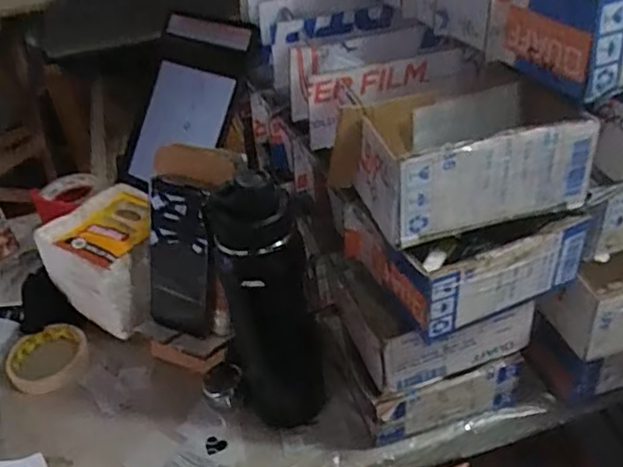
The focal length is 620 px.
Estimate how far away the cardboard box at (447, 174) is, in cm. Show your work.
Edges: (327, 181), (599, 134)
Actual size ≈ 21.1 cm
Apparent size = √((599 - 327)² + (181 - 134)²) = 276 px
Depth = focal length × actual size / apparent size = 620 × 21.1 / 276 = 47.4 cm
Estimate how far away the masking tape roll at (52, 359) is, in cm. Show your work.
Edges: (5, 360), (88, 360)
Actual size ≈ 9.7 cm
Apparent size = 88 - 5 = 83 px
Depth = focal length × actual size / apparent size = 620 × 9.7 / 83 = 72.5 cm
